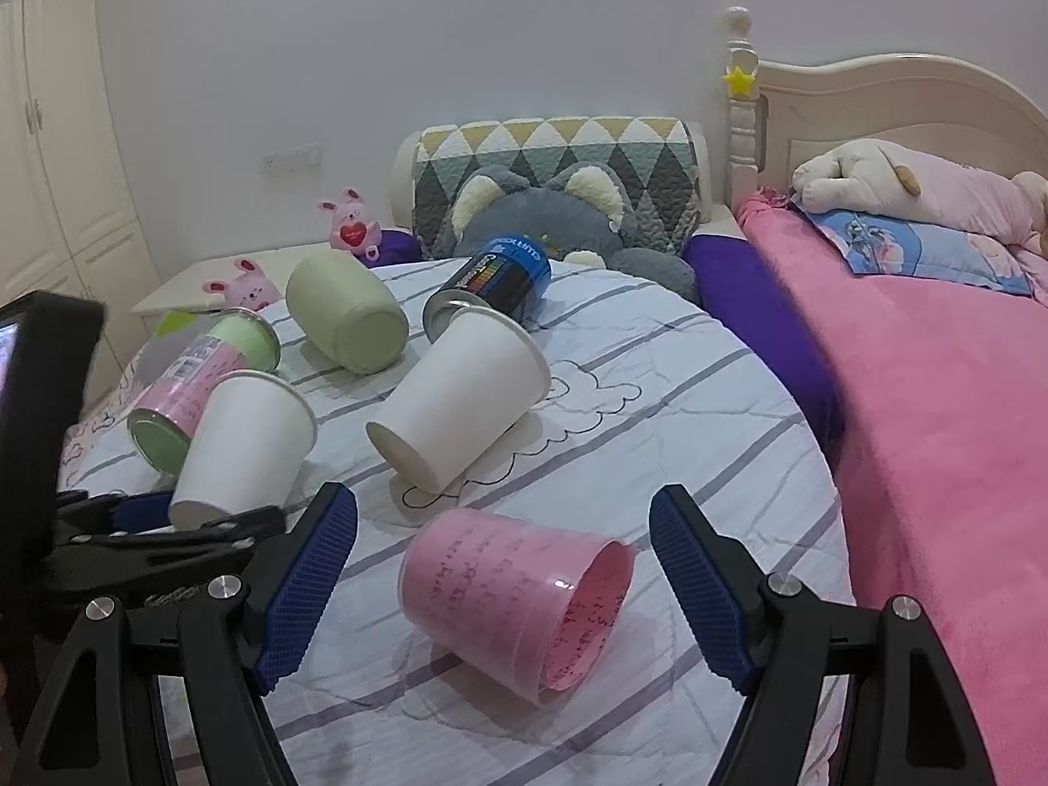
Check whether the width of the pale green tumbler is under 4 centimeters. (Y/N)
N
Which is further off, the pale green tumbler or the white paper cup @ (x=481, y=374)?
pale green tumbler
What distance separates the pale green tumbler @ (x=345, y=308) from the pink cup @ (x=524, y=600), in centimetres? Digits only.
24.3
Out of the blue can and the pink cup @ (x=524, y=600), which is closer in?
pink cup
